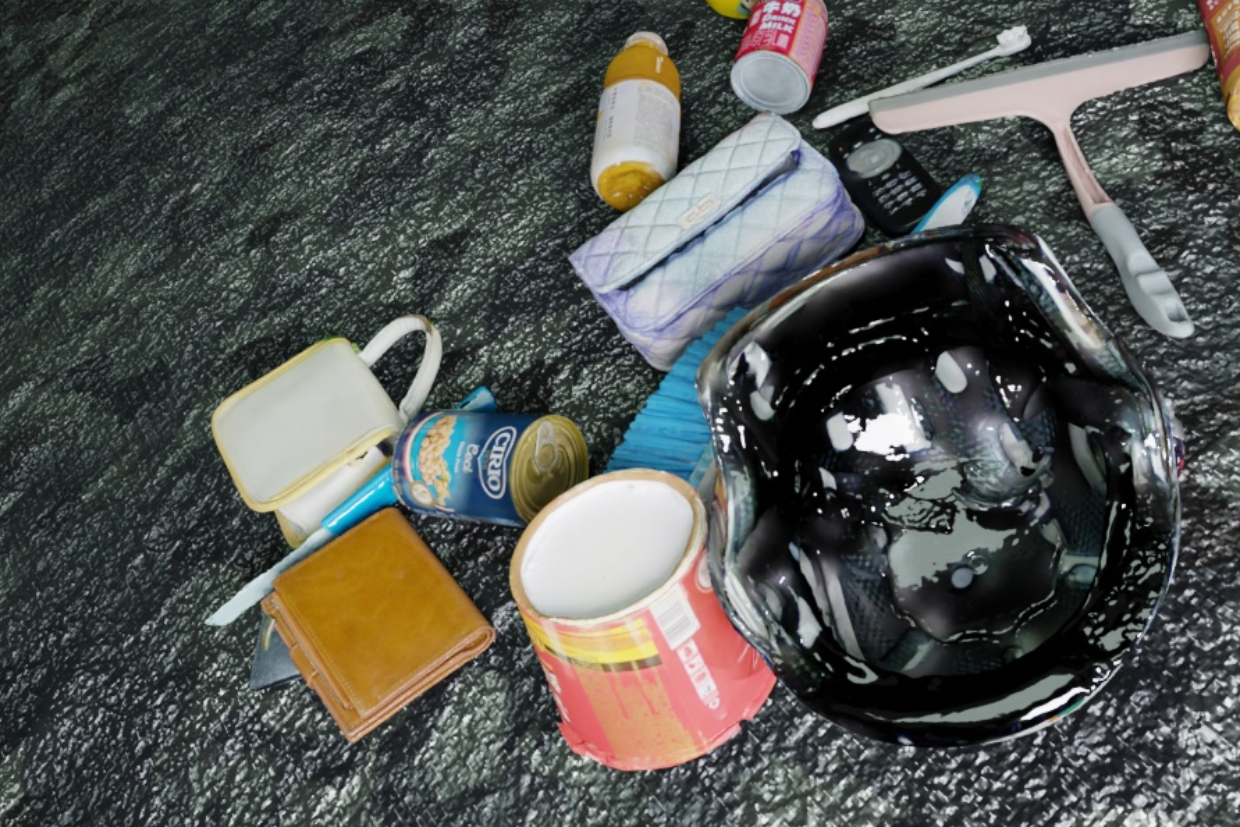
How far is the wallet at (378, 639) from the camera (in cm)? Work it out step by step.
Opposite edges: (299, 673), (446, 568)
Physical size across the view ≈ 11.5 cm
Size in pixels = √((446 − 299)² + (673 − 568)²) = 181 px
Focal length ≈ 1280 px
Distance = focal length × physical size / size in pixels = 1280 × 11.5 / 181 = 81.3 cm
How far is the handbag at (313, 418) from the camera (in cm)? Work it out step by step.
Opposite edges: (243, 502), (430, 320)
Physical size across the view ≈ 19.6 cm
Size in pixels = √((430 − 243)² + (502 − 320)²) = 261 px
Distance = focal length × physical size / size in pixels = 1280 × 19.6 / 261 = 96.1 cm
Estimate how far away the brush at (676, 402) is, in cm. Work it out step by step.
Opposite edges: (668, 472), (968, 174)
Physical size across the view ≈ 27.4 cm
Size in pixels = √((968 − 668)² + (472 − 174)²) = 423 px
Distance = focal length × physical size / size in pixels = 1280 × 27.4 / 423 = 82.9 cm
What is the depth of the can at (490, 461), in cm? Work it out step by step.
Opposite edges: (390, 463), (589, 473)
Physical size across the view ≈ 13.4 cm
Size in pixels = √((589 − 390)² + (473 − 463)²) = 199 px
Distance = focal length × physical size / size in pixels = 1280 × 13.4 / 199 = 86.2 cm
